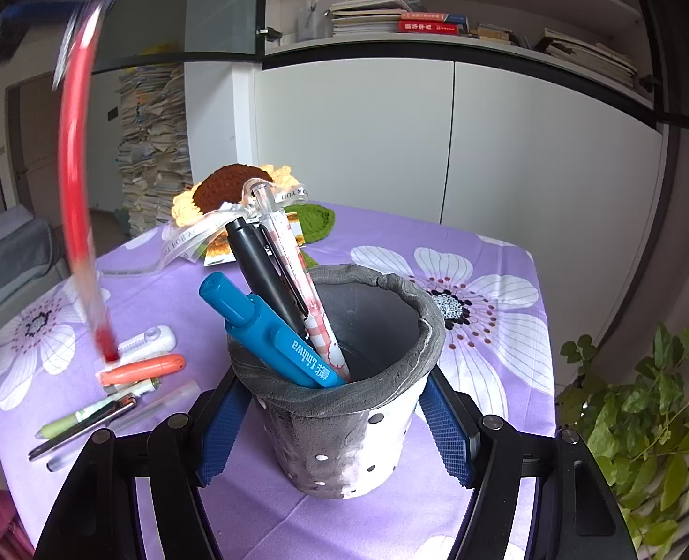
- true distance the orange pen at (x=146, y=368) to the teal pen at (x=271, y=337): 16.0 centimetres
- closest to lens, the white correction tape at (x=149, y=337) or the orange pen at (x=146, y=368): the orange pen
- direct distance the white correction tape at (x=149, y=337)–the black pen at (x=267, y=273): 17.2 centimetres
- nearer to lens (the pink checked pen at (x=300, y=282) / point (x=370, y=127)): the pink checked pen at (x=300, y=282)
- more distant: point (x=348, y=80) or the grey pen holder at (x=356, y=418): point (x=348, y=80)
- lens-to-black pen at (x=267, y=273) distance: 8.2 centimetres
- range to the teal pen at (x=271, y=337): 6.7 centimetres
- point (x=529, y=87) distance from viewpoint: 39.2 centimetres
